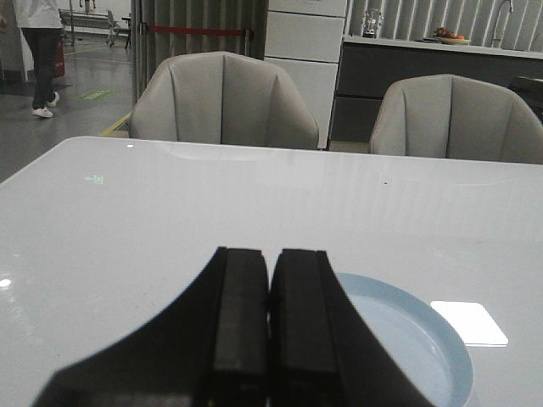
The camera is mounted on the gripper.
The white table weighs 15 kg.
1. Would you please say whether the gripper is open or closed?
The gripper looks closed, with its two fingers almost touching.
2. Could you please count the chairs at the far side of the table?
There are two chairs at the far side of the table.
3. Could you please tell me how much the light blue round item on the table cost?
I'm sorry, but the photo can't show what it cost.
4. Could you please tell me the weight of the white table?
15 kg.
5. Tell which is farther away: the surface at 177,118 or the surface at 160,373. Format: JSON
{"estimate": "surface at 177,118"}
